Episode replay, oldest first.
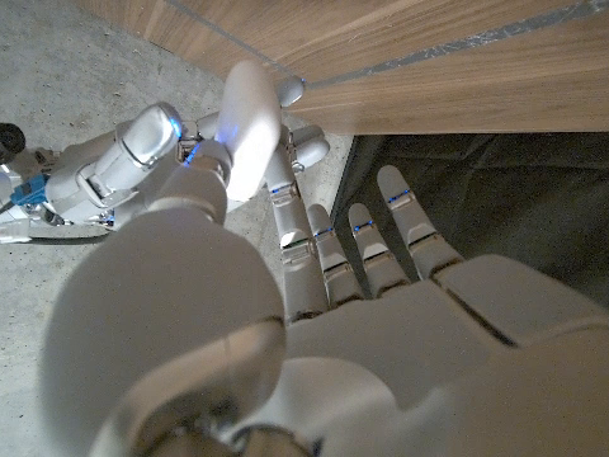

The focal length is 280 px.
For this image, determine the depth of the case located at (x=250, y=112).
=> approx. 12.1 cm
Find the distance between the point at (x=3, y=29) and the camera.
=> approx. 48.9 cm
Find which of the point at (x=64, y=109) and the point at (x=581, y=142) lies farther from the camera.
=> the point at (x=64, y=109)
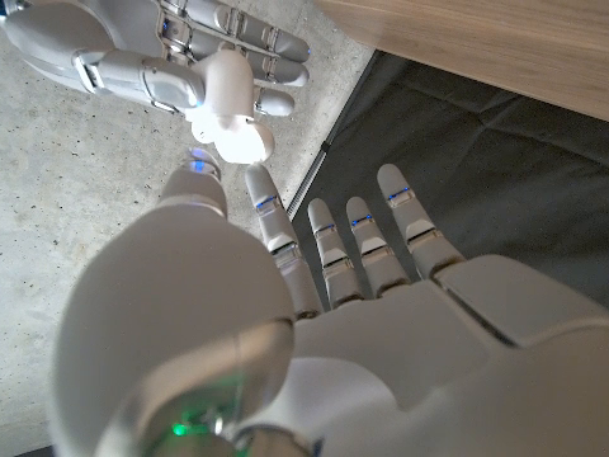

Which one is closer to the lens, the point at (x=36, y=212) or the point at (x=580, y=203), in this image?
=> the point at (x=580, y=203)
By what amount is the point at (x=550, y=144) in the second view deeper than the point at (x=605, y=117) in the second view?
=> approx. 5.8 cm
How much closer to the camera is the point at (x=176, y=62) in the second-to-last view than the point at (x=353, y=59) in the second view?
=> 16.9 cm
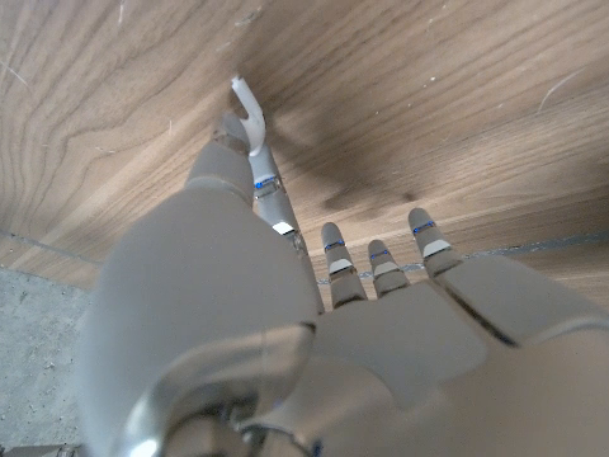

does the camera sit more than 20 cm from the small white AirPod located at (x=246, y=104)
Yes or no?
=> no
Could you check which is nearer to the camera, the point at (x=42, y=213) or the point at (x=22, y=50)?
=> the point at (x=22, y=50)
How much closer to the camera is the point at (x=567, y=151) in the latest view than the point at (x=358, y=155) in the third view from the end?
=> 67.2 cm
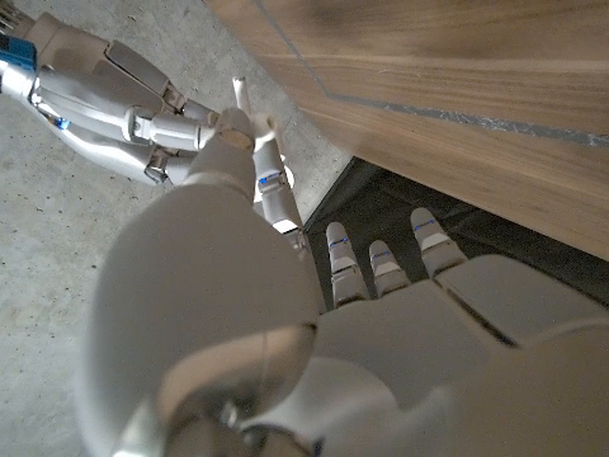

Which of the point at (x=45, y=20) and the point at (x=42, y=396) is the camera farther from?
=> the point at (x=42, y=396)
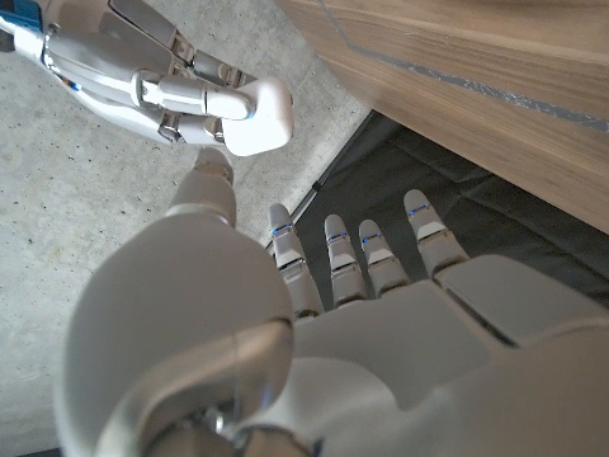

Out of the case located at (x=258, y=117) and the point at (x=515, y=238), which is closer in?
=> the case located at (x=258, y=117)
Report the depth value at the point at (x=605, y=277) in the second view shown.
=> approx. 37.3 cm
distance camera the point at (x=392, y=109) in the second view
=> approx. 69.1 cm
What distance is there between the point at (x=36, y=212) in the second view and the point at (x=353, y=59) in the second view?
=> approx. 83.1 cm
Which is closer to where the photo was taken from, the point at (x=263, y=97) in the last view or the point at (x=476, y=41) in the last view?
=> the point at (x=263, y=97) in the last view
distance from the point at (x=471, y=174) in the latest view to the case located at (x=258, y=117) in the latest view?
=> approx. 53.3 cm
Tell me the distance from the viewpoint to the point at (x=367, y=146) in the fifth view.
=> approx. 81.0 cm
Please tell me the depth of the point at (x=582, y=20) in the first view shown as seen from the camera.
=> approx. 23.3 cm
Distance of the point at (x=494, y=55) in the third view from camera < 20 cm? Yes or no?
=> yes
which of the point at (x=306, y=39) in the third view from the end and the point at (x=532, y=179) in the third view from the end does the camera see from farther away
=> the point at (x=532, y=179) in the third view from the end
